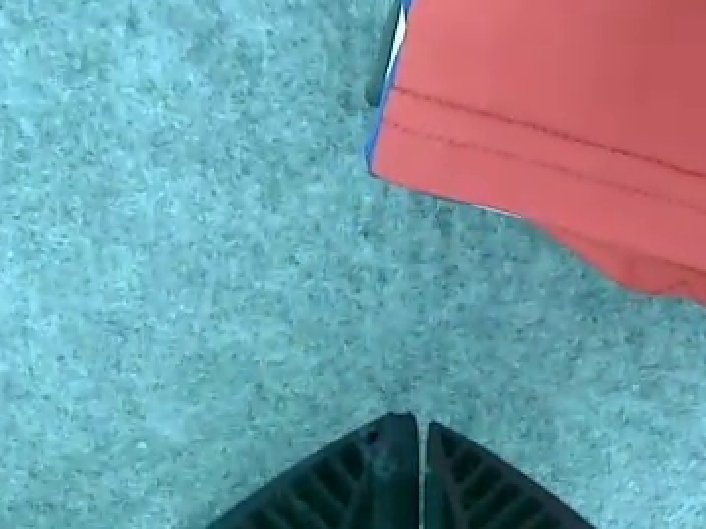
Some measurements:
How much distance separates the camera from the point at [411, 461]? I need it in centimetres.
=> 12.6 centimeters
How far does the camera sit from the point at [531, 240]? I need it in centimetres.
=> 22.3 centimeters
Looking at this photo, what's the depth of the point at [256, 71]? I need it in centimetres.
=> 21.8 centimeters
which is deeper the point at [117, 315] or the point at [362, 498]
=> the point at [117, 315]
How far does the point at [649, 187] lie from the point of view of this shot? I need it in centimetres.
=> 17.0 centimeters
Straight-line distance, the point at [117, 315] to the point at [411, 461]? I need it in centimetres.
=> 13.6 centimeters
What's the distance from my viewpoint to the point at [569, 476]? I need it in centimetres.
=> 24.5 centimeters
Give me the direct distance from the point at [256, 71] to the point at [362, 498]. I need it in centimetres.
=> 12.9 centimeters
